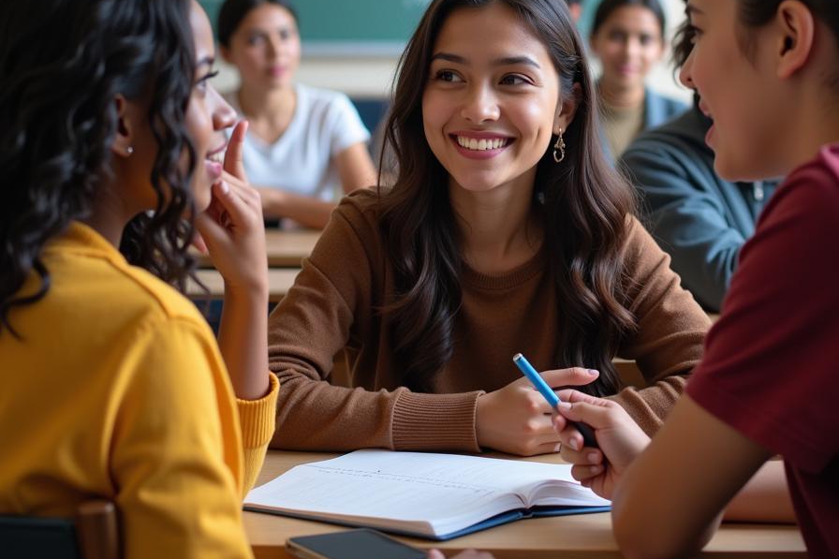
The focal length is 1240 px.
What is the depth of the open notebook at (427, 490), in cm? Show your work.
Opposite edges: (261, 485), (609, 508)
Physical size ≈ 37.1 cm
Size in the image = sqrt((609 - 261)^2 + (508 - 485)^2) = 349 px
Distance = focal length * physical size / size in the image = 1240 * 37.1 / 349 = 131.8 cm
